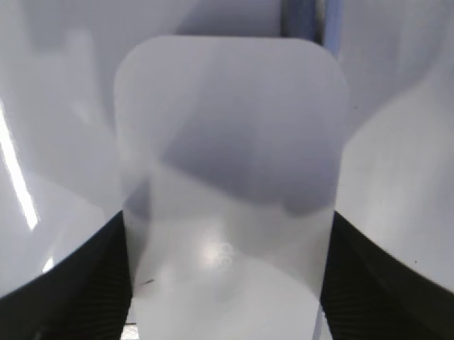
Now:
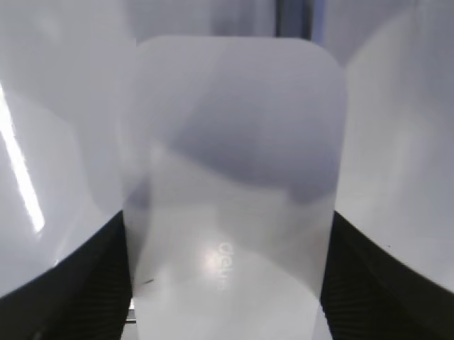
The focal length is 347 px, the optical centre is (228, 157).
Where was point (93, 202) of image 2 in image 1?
[53, 211]
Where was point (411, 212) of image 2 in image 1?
[444, 222]
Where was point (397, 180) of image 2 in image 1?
[429, 182]
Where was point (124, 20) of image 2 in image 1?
out of view
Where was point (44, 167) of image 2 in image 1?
out of view
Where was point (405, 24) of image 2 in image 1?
out of view
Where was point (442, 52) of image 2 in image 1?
out of view
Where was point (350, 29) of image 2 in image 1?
out of view
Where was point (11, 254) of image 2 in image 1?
out of view
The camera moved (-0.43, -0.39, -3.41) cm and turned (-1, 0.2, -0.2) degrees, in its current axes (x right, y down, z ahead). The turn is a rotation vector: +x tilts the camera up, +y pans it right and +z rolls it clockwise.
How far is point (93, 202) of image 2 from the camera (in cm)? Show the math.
Same point in image 1: (53, 211)
Lens distortion: small
With the camera's turn undone = (53, 211) rotated by (1, -0.2, 0.2) degrees = (52, 204)
Parallax in x = 52 - 93 = -41 px
Pixels from centre = 52 - 228 = -176 px
Depth = (focal length * move right - pixels from centre * move ahead) / parallax = (347 * (-0.43) - (-176) * (-3.41)) / (-41) = (-149.21 - 600.16) / (-41) = -749.37 / (-41) = 18.3 cm
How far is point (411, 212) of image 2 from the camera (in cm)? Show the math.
Same point in image 1: (444, 222)
Lens distortion: small
With the camera's turn undone = (444, 222) rotated by (1, -0.2, 0.2) degrees = (441, 216)
Parallax in x = 441 - 411 = 30 px
Pixels from centre = 441 - 228 = 213 px
Depth = (focal length * move right - pixels from centre * move ahead) / parallax = (347 * (-0.43) - 213 * (-3.41)) / 30 = (-149.21 - (-726.33)) / 30 = 577.12 / 30 = 19.2 cm
